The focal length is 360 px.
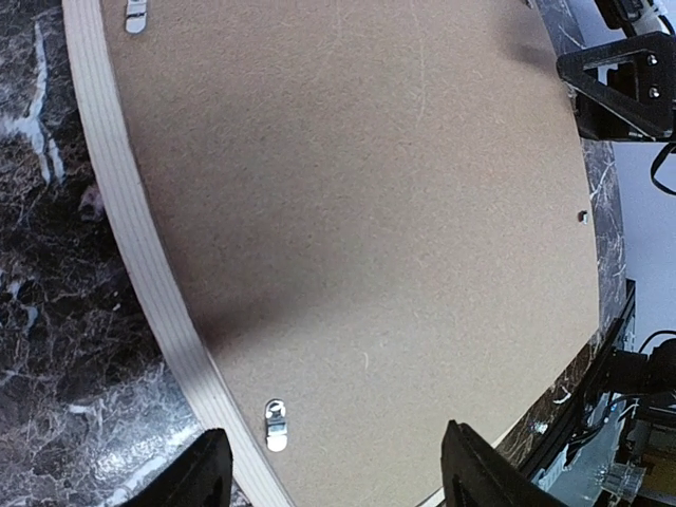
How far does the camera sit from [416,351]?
0.175 metres

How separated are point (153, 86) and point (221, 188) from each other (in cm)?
4.7

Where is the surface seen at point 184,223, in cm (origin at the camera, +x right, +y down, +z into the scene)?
(-5.1, -1.1, 12.0)

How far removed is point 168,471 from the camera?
0.067 m

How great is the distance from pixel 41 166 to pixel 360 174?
131 mm

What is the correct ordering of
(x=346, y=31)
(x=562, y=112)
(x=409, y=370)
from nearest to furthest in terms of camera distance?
1. (x=346, y=31)
2. (x=409, y=370)
3. (x=562, y=112)

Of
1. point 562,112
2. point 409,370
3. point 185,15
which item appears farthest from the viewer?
point 562,112

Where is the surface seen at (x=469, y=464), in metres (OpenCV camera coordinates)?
(0.035, 0.051, 0.074)

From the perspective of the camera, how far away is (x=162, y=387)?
12.8cm

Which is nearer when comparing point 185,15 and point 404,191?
point 185,15

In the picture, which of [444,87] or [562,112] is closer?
[444,87]

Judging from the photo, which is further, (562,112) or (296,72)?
(562,112)

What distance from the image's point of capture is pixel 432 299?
178mm

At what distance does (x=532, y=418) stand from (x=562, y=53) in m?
0.408

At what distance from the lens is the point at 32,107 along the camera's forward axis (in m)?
0.097

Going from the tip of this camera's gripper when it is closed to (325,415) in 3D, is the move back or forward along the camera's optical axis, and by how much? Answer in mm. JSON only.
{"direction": "forward", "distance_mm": 57}

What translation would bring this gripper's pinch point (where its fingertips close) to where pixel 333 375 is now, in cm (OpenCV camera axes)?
(-0.1, -0.2, 5.9)

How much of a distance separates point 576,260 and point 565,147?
0.316ft

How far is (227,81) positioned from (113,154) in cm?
5.1

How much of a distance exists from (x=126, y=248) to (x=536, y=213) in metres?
0.245

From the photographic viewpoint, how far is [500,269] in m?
0.206

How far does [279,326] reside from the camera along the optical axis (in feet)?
0.456

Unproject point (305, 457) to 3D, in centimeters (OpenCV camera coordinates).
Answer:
(-1.0, 9.1, 14.5)

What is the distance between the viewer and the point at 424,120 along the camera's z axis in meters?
0.171

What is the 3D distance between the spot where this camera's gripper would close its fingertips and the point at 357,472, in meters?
0.089

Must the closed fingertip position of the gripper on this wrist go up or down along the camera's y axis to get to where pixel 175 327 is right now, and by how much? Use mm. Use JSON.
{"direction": "up", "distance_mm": 29}

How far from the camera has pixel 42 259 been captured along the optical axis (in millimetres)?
104
